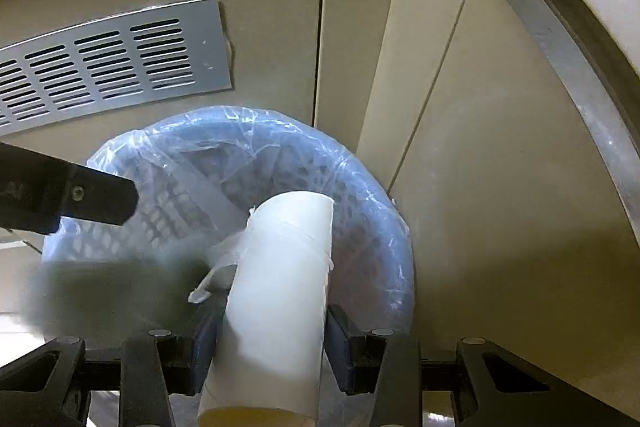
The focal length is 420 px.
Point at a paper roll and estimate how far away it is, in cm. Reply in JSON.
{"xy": [262, 381], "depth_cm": 10.8}
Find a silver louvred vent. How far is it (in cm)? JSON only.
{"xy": [157, 52], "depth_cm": 24.2}
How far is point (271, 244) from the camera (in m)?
0.148
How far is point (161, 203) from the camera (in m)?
0.327
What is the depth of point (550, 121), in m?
0.106
